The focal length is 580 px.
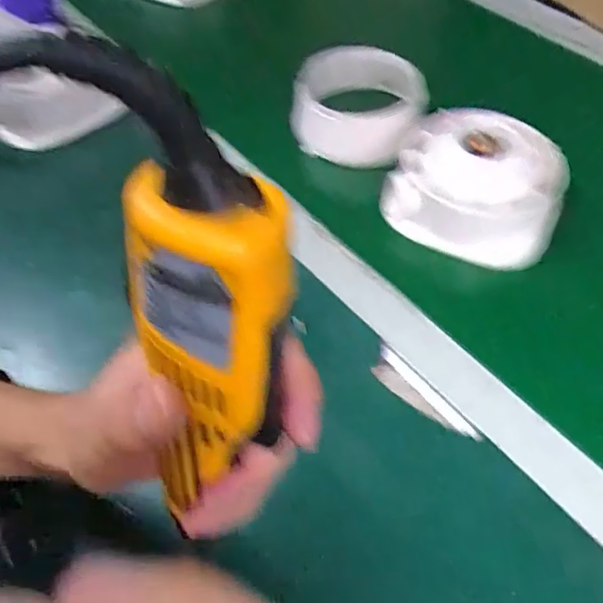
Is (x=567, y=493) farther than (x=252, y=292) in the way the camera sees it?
Yes

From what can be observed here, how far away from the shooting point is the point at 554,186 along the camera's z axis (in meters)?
0.454

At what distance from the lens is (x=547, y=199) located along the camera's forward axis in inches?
17.95

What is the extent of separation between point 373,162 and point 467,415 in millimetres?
275

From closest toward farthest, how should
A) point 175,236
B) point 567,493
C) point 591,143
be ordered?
point 175,236 → point 567,493 → point 591,143

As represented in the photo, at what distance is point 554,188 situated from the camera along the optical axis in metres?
0.454

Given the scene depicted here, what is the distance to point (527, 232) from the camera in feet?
1.556

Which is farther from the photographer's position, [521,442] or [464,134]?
[464,134]

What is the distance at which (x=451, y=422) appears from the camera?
397 millimetres

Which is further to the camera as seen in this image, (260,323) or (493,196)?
(493,196)

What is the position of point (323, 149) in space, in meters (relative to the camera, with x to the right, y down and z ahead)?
(0.023, -0.153, 0.591)

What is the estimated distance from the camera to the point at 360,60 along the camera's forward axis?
1.968 ft

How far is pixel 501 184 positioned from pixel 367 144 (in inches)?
6.13

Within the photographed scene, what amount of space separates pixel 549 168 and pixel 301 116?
0.242m

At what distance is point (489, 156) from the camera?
1.556 ft

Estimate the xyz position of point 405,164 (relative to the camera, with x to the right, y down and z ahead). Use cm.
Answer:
(9.4, -12.3, 52.4)

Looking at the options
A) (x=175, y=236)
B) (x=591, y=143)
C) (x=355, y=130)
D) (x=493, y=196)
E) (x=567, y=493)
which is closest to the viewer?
(x=175, y=236)

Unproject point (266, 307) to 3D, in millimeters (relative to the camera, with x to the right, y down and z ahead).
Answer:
(-8, 2, 142)

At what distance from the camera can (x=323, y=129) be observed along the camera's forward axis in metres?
0.577

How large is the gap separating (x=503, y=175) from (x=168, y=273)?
1.269 ft

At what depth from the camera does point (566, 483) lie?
14.40 inches

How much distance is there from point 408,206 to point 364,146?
0.344 ft

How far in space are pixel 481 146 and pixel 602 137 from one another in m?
0.242
